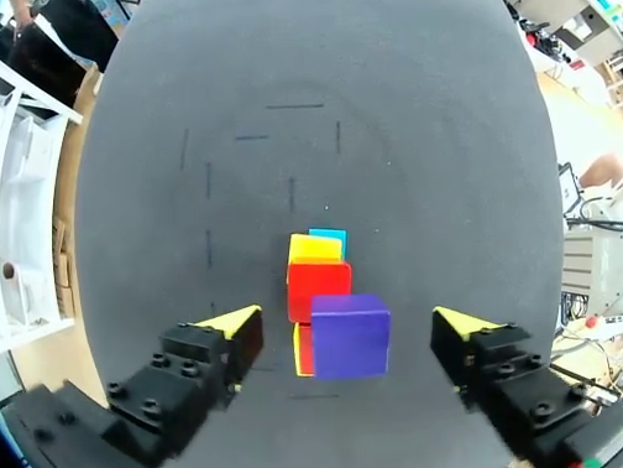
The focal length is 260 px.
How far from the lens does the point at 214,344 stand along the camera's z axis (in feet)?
0.25

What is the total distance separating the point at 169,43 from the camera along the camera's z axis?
0.788ft

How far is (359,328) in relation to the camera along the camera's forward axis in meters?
0.10

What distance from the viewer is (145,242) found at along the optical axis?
0.785 ft

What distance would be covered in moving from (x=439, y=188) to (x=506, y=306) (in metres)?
0.17

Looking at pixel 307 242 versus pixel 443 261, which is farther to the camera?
pixel 443 261

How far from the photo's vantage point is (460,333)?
0.260ft

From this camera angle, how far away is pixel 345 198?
24.3 cm

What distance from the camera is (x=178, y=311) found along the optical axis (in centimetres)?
24.0

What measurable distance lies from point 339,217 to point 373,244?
42 mm

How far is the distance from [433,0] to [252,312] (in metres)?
0.46

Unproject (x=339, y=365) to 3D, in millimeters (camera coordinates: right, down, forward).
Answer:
(10, 55, 98)

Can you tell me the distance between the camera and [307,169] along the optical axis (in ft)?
0.80

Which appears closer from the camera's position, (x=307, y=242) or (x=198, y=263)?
(x=307, y=242)

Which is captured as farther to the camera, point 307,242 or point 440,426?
point 440,426

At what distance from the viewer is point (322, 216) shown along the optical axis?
0.795 ft

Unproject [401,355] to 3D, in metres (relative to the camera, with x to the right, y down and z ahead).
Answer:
(0.090, 0.131, 0.243)

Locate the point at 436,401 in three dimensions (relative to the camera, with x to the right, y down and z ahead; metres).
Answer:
(0.144, 0.211, 0.243)

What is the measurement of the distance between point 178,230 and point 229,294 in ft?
0.27

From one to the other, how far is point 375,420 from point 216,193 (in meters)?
0.30

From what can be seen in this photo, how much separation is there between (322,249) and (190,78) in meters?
0.26
